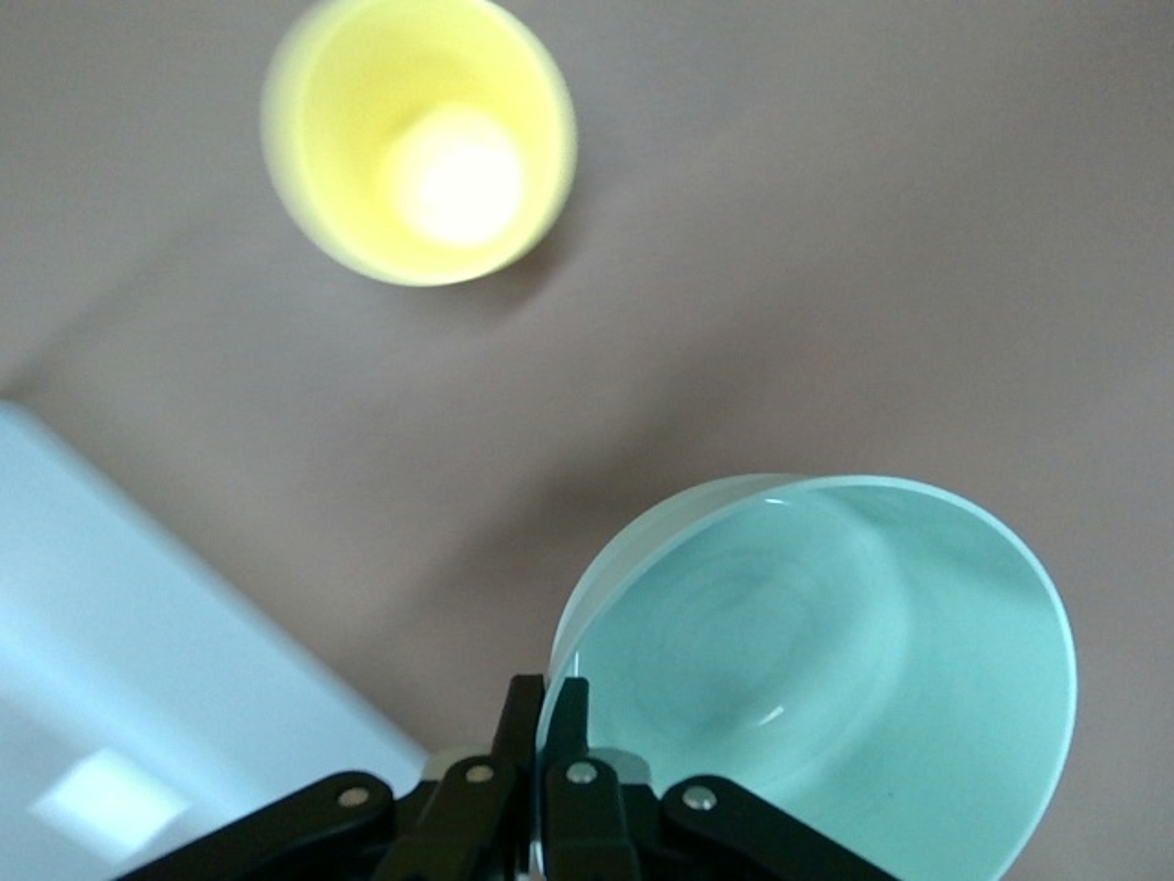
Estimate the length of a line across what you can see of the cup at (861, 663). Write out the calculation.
Actual size ≈ 12.0 cm
Opposite edges: (590, 568), (1070, 736)
Size in pixels = √((1070 − 590)² + (736 − 568)²) = 509 px
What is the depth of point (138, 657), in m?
0.231
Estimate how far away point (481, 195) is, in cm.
25.9
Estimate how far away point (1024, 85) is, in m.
0.271
